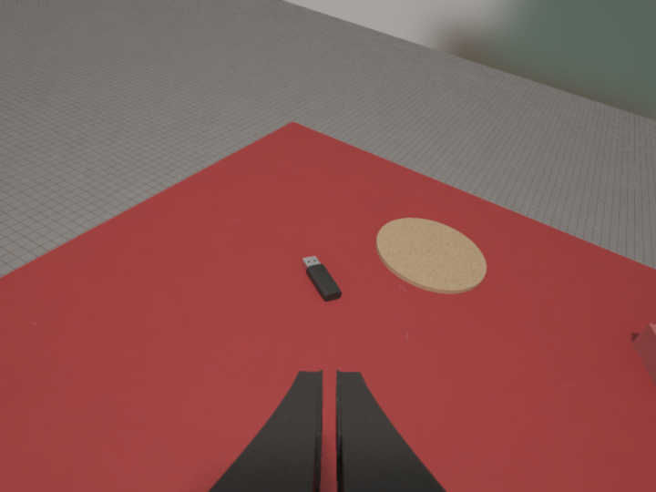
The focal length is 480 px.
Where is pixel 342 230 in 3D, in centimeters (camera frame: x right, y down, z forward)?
(1.3, -1.4, 44.2)

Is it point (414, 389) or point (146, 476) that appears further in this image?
point (414, 389)

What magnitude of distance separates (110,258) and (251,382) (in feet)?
0.503

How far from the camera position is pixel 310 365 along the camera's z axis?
0.316m

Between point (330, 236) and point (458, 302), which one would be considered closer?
point (458, 302)

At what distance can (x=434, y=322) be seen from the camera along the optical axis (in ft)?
1.209

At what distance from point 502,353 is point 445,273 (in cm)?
8.4

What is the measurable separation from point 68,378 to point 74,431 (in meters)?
0.036

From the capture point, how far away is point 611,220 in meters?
2.384

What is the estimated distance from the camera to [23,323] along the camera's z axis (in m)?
0.303

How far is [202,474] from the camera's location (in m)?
0.250

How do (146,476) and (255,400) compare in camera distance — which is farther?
(255,400)

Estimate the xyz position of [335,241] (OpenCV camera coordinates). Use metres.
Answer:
(0.007, -0.004, 0.427)

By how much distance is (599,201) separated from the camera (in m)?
2.519

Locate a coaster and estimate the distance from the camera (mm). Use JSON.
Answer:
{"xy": [430, 255], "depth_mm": 429}

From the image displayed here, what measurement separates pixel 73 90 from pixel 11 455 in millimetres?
2664

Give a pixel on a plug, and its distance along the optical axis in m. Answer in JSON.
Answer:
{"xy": [322, 279], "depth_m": 0.372}

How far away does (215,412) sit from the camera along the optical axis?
0.279 m

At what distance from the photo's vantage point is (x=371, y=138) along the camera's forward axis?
263.5 centimetres
